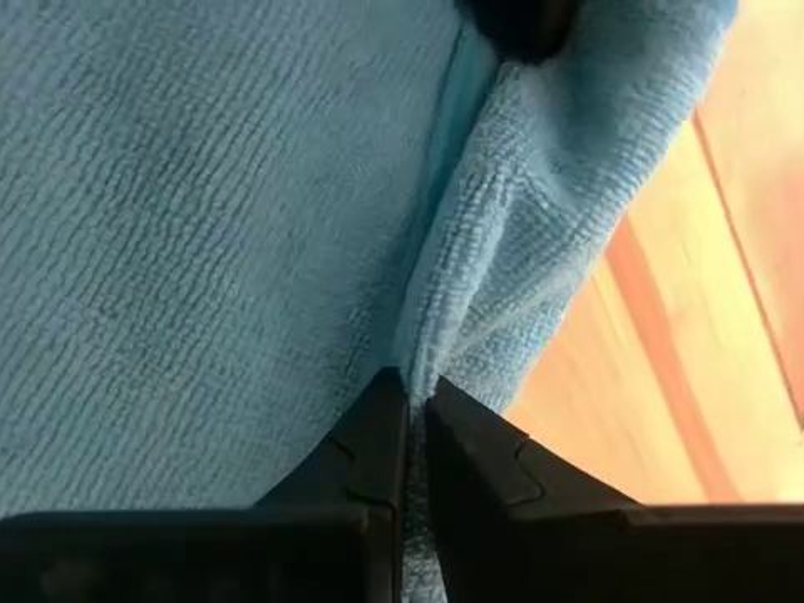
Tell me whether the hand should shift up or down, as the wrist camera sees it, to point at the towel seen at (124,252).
up
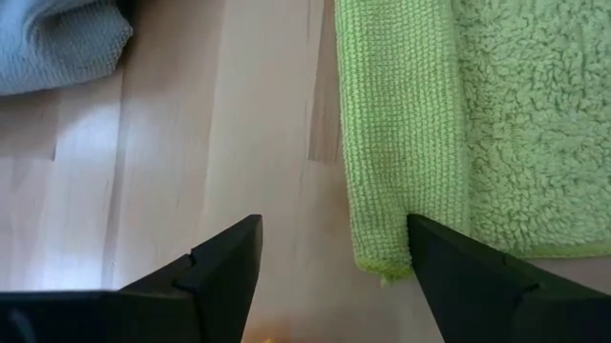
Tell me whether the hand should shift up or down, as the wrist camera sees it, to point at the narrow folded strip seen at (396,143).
up
